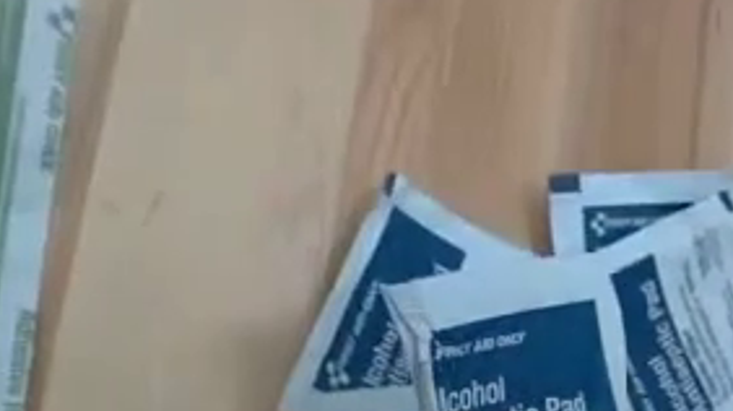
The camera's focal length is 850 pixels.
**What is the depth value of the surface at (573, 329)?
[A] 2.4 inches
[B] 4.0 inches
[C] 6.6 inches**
C

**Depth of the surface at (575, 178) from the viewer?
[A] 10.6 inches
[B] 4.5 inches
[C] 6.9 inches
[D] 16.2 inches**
C

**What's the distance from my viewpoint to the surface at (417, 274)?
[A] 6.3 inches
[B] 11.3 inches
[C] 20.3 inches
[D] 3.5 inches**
A

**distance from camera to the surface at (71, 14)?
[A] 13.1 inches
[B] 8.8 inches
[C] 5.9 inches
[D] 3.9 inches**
C

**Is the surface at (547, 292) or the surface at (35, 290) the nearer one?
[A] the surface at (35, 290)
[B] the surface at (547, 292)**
A

